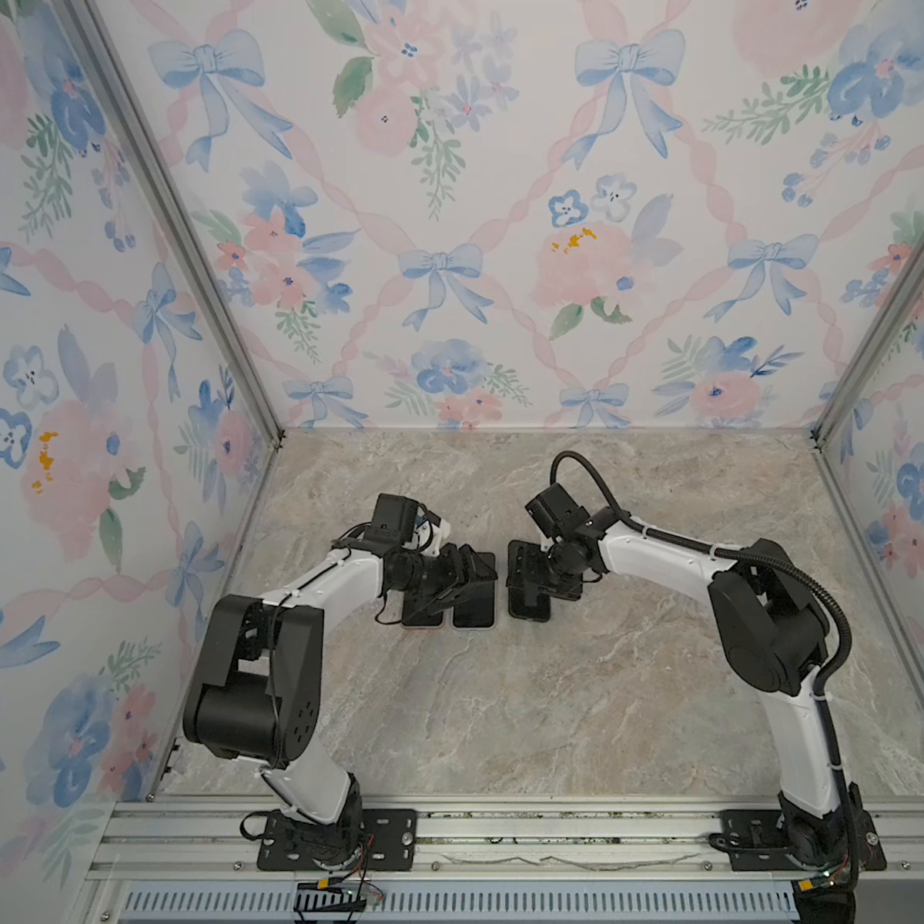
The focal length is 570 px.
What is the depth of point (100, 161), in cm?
76.3
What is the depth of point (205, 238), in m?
0.933
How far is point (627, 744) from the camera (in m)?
0.841
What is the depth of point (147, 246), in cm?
86.7
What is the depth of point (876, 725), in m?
0.855
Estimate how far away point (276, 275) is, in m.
0.990
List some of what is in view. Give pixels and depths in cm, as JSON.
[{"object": "aluminium rail frame", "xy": [393, 860], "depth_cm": 74.7}]
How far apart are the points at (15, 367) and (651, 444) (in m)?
1.022
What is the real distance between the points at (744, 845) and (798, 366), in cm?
85.2
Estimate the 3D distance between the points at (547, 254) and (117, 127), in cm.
62.8
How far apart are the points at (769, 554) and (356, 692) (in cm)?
63.6
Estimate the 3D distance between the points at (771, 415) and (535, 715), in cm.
82.0
